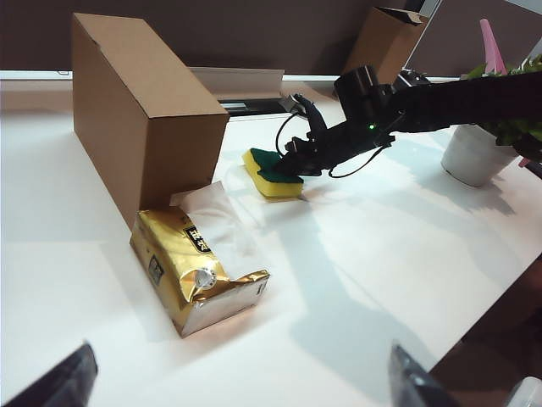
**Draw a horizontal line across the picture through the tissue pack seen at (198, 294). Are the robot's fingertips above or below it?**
Below.

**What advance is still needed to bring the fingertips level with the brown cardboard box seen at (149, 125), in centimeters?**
29.1 cm.

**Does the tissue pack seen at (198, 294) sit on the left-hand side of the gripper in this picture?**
Yes.

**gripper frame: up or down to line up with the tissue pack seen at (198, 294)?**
Down.

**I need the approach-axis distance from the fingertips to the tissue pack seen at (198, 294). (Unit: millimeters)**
219 mm.

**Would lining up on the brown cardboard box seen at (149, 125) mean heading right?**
No.

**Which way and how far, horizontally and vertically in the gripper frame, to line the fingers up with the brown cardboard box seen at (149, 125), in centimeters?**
11.6 cm left and 3.2 cm down.

